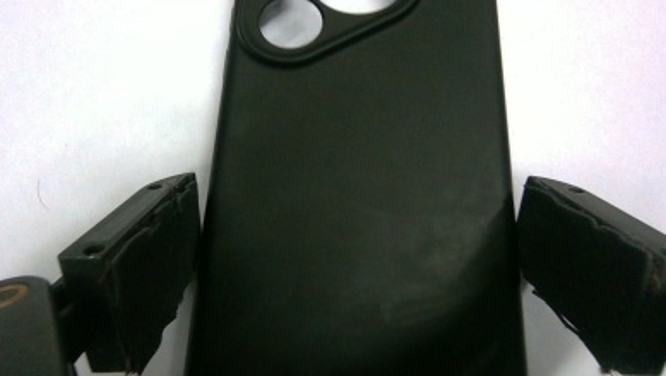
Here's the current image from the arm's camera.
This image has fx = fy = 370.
Operator: Which has the larger distance to the camera, the spot at pixel (642, 108) or the spot at pixel (644, 286)?
Robot: the spot at pixel (642, 108)
Operator: Which has the larger distance to the camera, the spot at pixel (582, 29) or the spot at pixel (536, 209)?
Robot: the spot at pixel (582, 29)
Operator: Which has the larger distance to the camera, the spot at pixel (519, 354) or the spot at pixel (620, 199)?
Robot: the spot at pixel (620, 199)
Operator: If I drew a straight line from the spot at pixel (582, 29) to the spot at pixel (620, 199), how long would it be in centimetres?
Robot: 5.6 cm
Operator: How far away from the viewer does the spot at pixel (309, 41) sit in centimetres?
Robot: 10.3 cm
